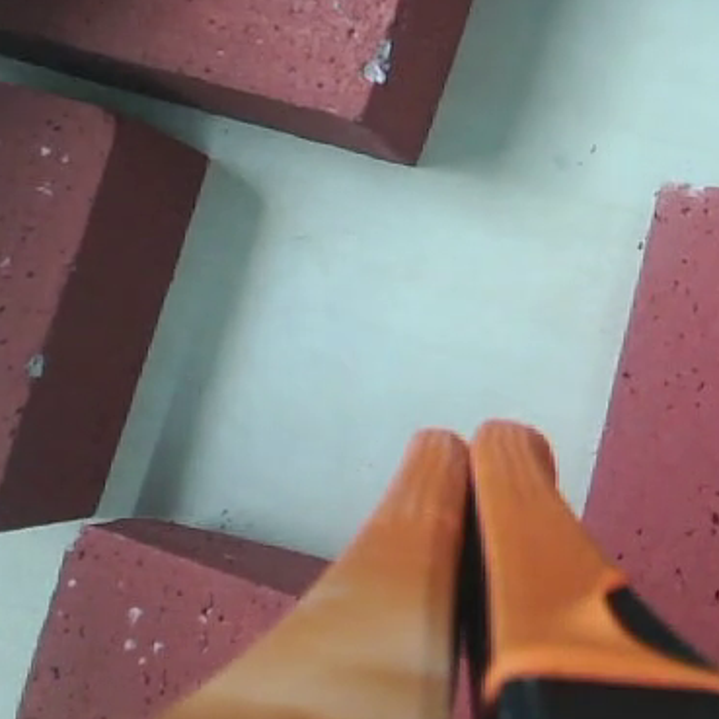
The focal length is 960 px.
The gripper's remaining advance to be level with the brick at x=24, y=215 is 159 millimetres.
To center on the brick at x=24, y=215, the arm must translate left.
